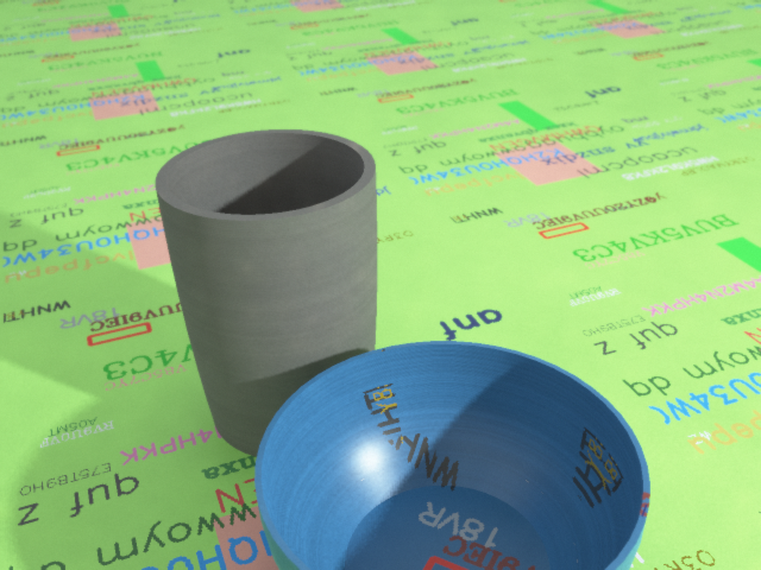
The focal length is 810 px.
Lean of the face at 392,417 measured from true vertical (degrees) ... 26°
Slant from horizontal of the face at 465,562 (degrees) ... 0°
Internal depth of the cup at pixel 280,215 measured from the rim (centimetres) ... 7.8 centimetres
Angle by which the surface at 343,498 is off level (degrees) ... 45°
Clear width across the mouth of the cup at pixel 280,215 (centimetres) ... 5.6 centimetres
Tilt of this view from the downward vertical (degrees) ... 58°
